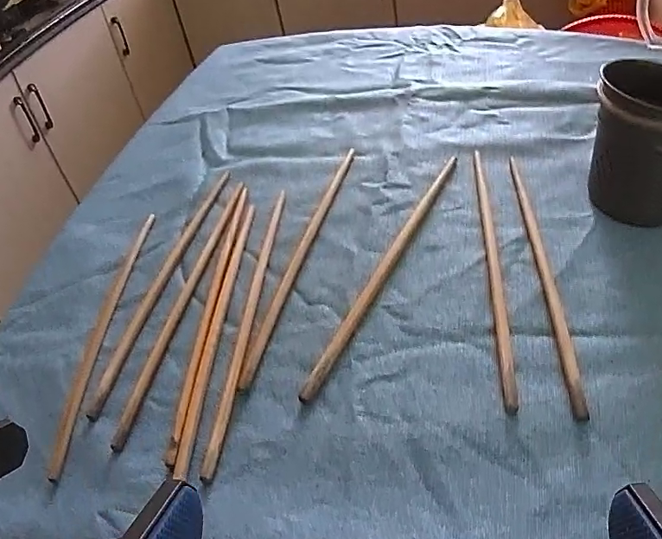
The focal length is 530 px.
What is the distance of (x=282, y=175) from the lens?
44.6 centimetres

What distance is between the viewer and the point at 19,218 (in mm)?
1072

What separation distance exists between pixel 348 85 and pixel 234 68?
7.24 inches

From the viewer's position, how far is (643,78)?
318 millimetres

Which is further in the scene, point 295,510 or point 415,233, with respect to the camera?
point 415,233

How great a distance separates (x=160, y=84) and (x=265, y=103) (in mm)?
1228

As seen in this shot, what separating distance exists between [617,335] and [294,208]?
0.822ft

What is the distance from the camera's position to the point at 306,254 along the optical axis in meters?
0.37

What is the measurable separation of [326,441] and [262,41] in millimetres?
612

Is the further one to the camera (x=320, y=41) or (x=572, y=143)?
(x=320, y=41)

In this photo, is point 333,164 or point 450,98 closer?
point 333,164

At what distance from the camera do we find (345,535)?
0.22 meters

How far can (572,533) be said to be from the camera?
0.20 m

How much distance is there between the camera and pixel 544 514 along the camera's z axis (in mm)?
213

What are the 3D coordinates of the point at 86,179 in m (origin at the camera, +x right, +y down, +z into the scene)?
(-0.654, -0.252, 1.301)

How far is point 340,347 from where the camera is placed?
0.994 feet

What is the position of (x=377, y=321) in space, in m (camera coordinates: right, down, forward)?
(0.028, 0.031, 0.316)
